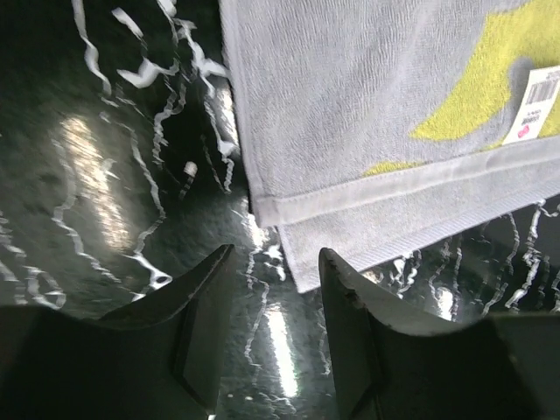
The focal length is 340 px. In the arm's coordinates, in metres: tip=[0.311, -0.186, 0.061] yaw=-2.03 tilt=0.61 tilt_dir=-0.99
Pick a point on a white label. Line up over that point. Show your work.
White label: at (543, 87)
Going straight down, the gripper lands at: (248, 217)
Error right in the picture ≈ 0.182 m
Error up in the picture ≈ 0.073 m
Picture right, in the arm's axes = (cos(yaw), sin(yaw)) = (cos(-2.03), sin(-2.03)) = (-0.443, -0.896)
Picture up, in the arm's axes = (-sin(yaw), cos(yaw)) = (0.896, -0.443)
Move = error right × picture right + error up × picture up = 0.182 × (-0.443, -0.896) + 0.073 × (0.896, -0.443) = (-0.015, -0.195) m
New position = tip + move = (0.311, -0.186) + (-0.015, -0.195) = (0.296, -0.381) m
Distance to move = √((-0.015)² + (-0.195)²) = 0.196 m
Lined up to begin with (within 0.02 m)? 0.196 ≥ 0.02, so no
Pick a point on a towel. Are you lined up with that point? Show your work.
Towel: at (378, 107)
Going straight down, the gripper lands at: (248, 217)
Error right in the picture ≈ 0.075 m
Error up in the picture ≈ 0.060 m
Picture right, in the arm's axes = (cos(yaw), sin(yaw)) = (cos(-2.03), sin(-2.03)) = (-0.443, -0.896)
Picture up, in the arm's axes = (-sin(yaw), cos(yaw)) = (0.896, -0.443)
Move = error right × picture right + error up × picture up = 0.075 × (-0.443, -0.896) + 0.060 × (0.896, -0.443) = (0.021, -0.094) m
New position = tip + move = (0.311, -0.186) + (0.021, -0.094) = (0.332, -0.280) m
Distance to move = √(0.021² + (-0.094)²) = 0.096 m
Lined up (within 0.02 m)? 0.096 ≥ 0.02, so no
